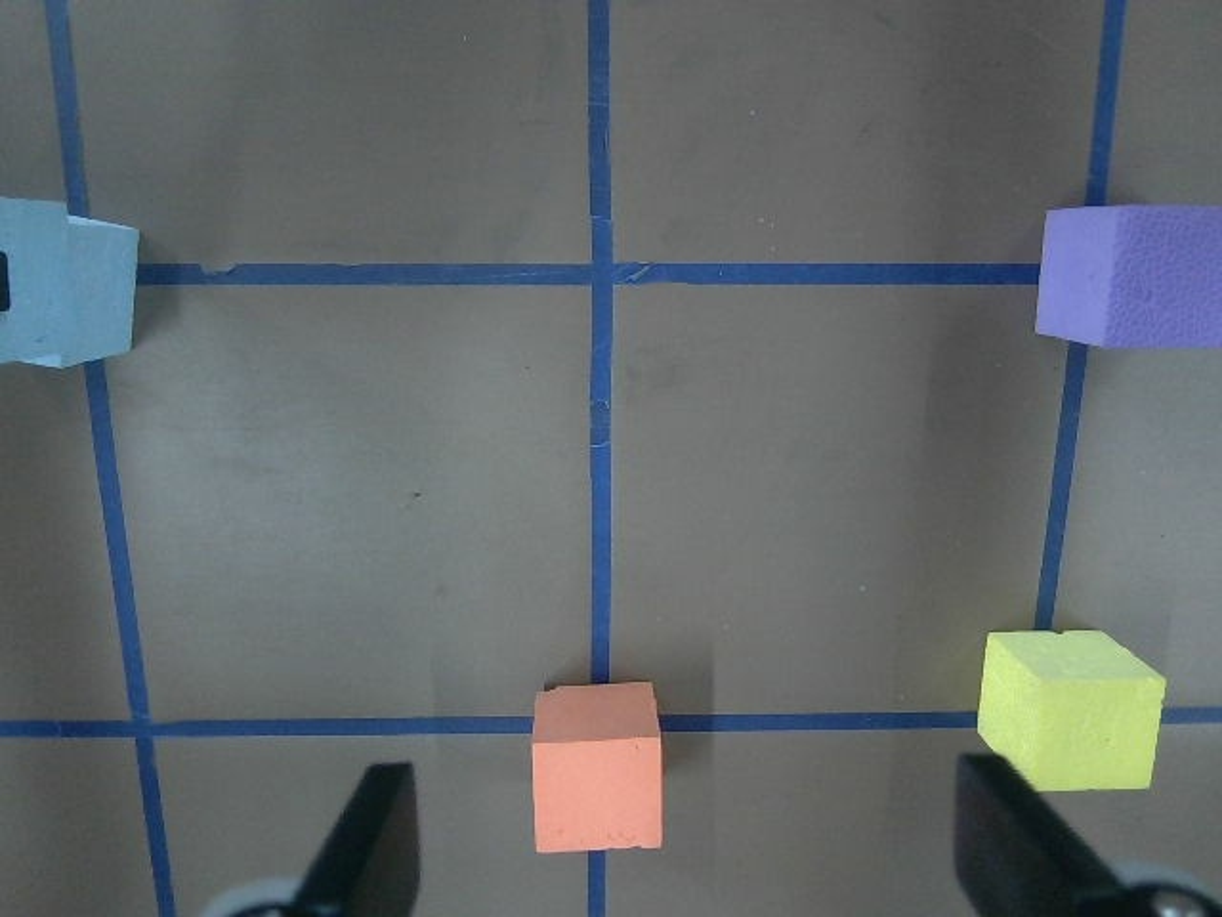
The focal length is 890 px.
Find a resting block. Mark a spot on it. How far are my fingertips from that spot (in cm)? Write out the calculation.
Where the fingertips would meet: at (681, 780), depth ≈ 16.0 cm
Resting block: at (596, 746), depth ≈ 41.7 cm
Ahead = object depth - fingertip depth = 41.7 - 16.0 = 25.7 cm
Right of the fingertips ≈ -2.0 cm
Down from the fingertips ≈ 7.6 cm
Total distance = √(ahead² + right² + down²) = √(25.7² + (-2.0)² + 7.6²) = 26.9 cm
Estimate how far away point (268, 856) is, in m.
0.494
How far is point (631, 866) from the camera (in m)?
0.500
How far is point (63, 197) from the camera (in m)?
0.413
